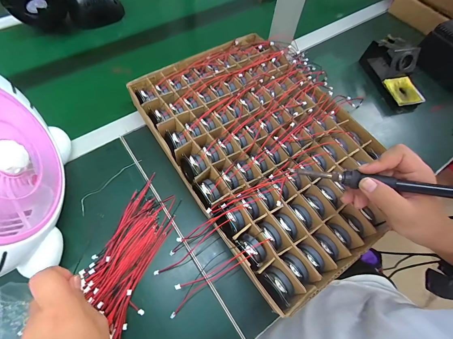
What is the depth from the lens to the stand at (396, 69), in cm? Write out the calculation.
Edges: (372, 41), (416, 106)
Real span across the view ≈ 19.2 cm
Span in pixels = sqrt((416 - 372)^2 + (106 - 41)^2) = 78 px
Focal length ≈ 230 px
Distance = focal length * real span / span in pixels = 230 * 19.2 / 78 = 56.6 cm
